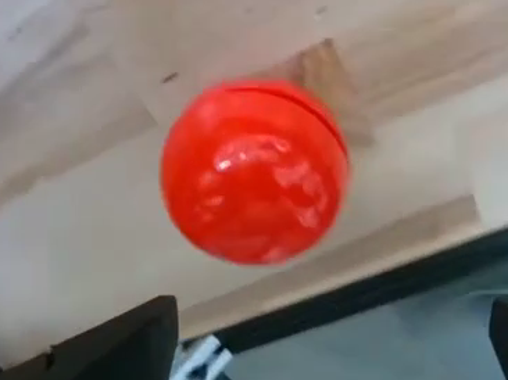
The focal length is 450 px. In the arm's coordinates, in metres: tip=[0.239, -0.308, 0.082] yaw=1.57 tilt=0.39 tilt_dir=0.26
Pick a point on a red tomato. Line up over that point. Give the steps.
Red tomato: pixel (251, 171)
Going straight down, the gripper lands at: (319, 234)
Offset right in the picture ≈ -0.019 m
Offset up in the picture ≈ 0.021 m
Picture right, in the arm's axes = (cos(yaw), sin(yaw)) = (cos(1.57), sin(1.57)) = (0.001, 1.000)
Picture up, in the arm's axes = (-sin(yaw), cos(yaw)) = (-1.000, 0.001)
Move = offset right × picture right + offset up × picture up = -0.019 × (0.001, 1.000) + 0.021 × (-1.000, 0.001) = (-0.021, -0.019) m
Target = tip + move = (0.239, -0.308) + (-0.021, -0.019) = (0.218, -0.327) m
Length of the move = √((-0.021)² + (-0.019)²) = 0.028 m
Already lined up (within 0.02 m)? 0.028 ≥ 0.02, so no
